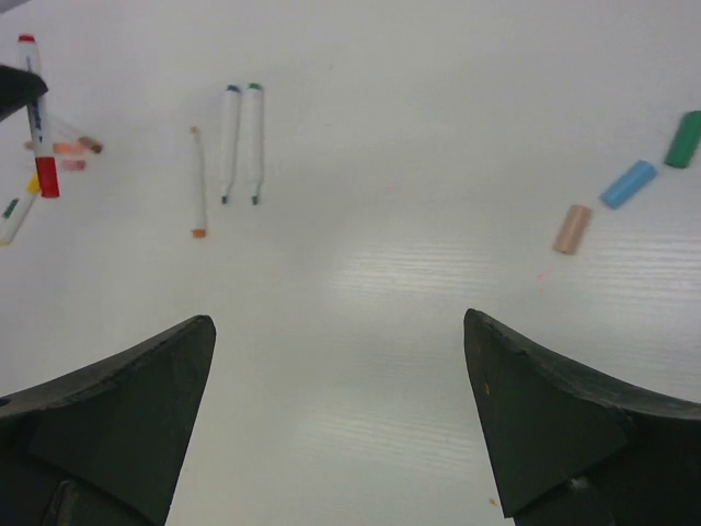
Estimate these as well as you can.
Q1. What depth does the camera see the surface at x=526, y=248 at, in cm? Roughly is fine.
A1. 28 cm or so.

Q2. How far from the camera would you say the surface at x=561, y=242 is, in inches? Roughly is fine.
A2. It's 10 in away.

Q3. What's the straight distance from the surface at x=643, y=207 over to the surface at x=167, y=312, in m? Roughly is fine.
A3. Just about 0.41 m.

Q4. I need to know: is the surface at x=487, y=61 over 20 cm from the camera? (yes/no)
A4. yes

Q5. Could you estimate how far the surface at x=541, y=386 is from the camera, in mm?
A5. Maybe 87 mm.

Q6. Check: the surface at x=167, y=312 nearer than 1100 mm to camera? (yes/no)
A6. yes

